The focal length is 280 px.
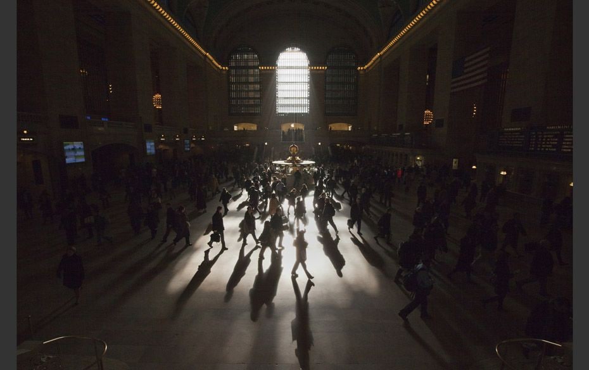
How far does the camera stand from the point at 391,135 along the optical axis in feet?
93.4

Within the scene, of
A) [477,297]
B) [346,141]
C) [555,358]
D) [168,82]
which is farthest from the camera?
[346,141]

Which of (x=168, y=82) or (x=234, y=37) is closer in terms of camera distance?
(x=168, y=82)

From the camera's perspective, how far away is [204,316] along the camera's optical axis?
4.94 meters

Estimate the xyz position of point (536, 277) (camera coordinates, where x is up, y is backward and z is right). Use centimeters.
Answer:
(-178, -537, 468)

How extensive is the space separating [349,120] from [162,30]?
104 feet

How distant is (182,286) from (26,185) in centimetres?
1249

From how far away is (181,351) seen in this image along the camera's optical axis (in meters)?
4.12

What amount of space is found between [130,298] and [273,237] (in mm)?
3755

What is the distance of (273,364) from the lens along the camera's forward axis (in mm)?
3914

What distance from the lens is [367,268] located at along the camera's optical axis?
674 centimetres

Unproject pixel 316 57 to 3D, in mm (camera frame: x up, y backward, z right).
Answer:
(20929, -45625, 3687)

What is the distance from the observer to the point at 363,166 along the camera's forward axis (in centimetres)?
2109

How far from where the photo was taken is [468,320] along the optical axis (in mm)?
4824

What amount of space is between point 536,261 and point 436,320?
2.37m

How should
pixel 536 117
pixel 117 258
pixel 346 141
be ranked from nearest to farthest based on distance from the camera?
pixel 117 258 → pixel 536 117 → pixel 346 141

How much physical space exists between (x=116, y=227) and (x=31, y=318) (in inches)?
212

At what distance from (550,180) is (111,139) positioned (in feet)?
75.0

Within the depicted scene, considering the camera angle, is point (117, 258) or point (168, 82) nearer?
point (117, 258)

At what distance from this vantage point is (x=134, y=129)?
20.7 meters

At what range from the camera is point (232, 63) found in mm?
46125

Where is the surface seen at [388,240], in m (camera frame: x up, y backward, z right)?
(-1.67, -8.37, 2.83)

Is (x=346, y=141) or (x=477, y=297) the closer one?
(x=477, y=297)
